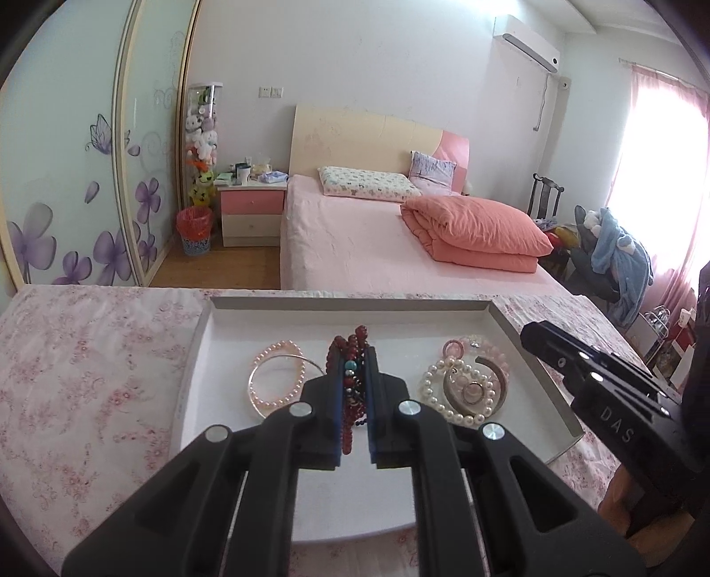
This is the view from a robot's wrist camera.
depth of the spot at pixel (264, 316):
0.25 metres.
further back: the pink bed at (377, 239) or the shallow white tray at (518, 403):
The pink bed.
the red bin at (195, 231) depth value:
1.53 metres.
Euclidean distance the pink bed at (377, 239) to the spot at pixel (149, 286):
1.36 metres.
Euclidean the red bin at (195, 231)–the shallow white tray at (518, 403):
1.84 metres.
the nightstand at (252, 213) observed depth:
1.68 metres.
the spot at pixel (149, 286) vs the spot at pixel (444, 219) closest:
The spot at pixel (444, 219).
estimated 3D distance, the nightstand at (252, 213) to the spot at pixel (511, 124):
2.52 metres.
